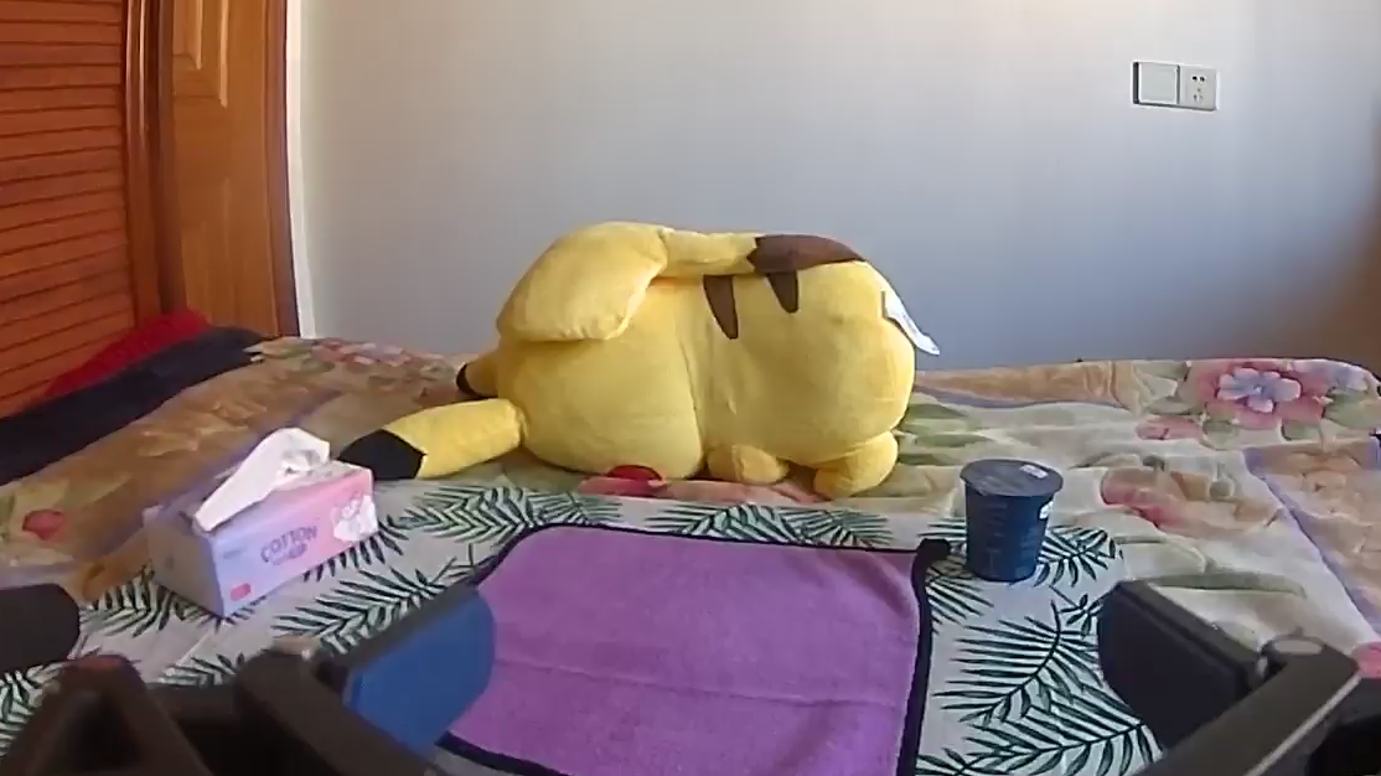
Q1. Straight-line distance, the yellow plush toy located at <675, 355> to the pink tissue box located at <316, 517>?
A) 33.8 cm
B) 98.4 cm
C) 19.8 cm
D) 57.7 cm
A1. A

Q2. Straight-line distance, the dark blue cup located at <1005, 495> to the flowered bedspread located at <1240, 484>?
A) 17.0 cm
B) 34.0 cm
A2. B

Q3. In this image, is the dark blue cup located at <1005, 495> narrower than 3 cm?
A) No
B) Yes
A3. A

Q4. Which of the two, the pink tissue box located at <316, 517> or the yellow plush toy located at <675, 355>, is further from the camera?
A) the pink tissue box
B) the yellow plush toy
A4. B

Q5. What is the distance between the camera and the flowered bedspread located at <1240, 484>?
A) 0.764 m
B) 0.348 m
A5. A

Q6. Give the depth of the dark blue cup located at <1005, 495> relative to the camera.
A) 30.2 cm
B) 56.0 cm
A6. B

